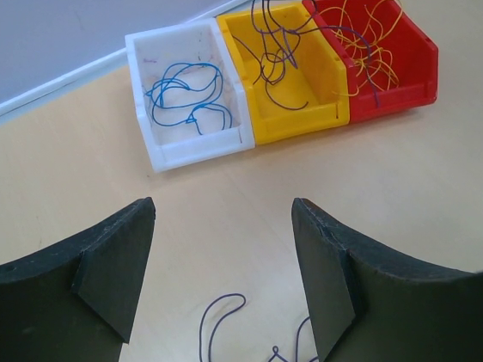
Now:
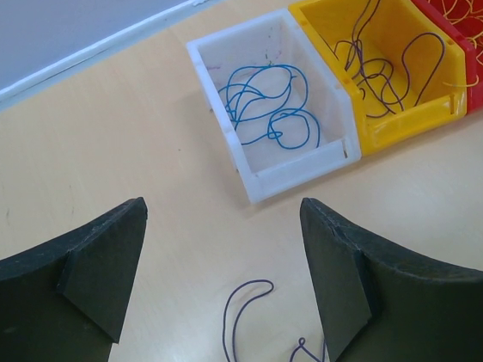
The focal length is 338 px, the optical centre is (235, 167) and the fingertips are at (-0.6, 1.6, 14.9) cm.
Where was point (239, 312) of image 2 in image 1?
[213, 329]
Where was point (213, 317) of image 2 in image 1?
[189, 336]
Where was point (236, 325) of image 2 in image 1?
[211, 343]
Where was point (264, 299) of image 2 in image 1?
[237, 314]
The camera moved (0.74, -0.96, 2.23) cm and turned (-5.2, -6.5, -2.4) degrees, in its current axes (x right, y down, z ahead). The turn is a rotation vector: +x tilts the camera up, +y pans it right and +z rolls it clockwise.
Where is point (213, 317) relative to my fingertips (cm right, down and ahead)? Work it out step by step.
Same point in image 1: (189, 336)
Lens distortion: small
Corrected for the turn = (189, 336) rotated by (5.2, 6.5, 2.4) degrees = (223, 297)
Parallax in y = 297 - 317 = -20 px
Pixels from centre = 297 - 167 = 130 px
Depth = (focal length × move down - pixels from centre × move ahead) / parallax = (338 × (-0.96) - 130 × 2.23) / (-20) = (-324.48 - 289.9) / (-20) = -614.38 / (-20) = 30.7 cm
Right of the camera ≈ -2.0 cm
Down from the camera ≈ 13.8 cm
Offset = (right, down, depth) - fingertips = (-2.0, 13.8, 30.7) - (-0.6, 1.6, 14.9) = (-1.4, 12.2, 15.8) cm
Between the fingers? no
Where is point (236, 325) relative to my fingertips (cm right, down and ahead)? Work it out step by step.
Same point in image 1: (211, 343)
Lens distortion: small
Corrected for the turn = (211, 343) rotated by (5.2, 6.5, 2.4) degrees = (243, 305)
Parallax in y = 305 - 325 = -20 px
Pixels from centre = 305 - 167 = 138 px
Depth = (focal length × move down - pixels from centre × move ahead) / parallax = (338 × (-0.96) - 138 × 2.23) / (-20) = (-324.48 - 307.74) / (-20) = -632.22 / (-20) = 31.6 cm
Right of the camera = (x - centre x) × depth / focal length = (236 - 235) × 31.6 / 338 = 0.1 cm
Down from the camera = (y - centre y) × depth / focal length = (325 - 167) × 31.6 / 338 = 14.8 cm
Offset = (right, down, depth) - fingertips = (0.1, 14.8, 31.6) - (-0.6, 1.6, 14.9) = (0.7, 13.2, 16.7) cm
Between the fingers? no
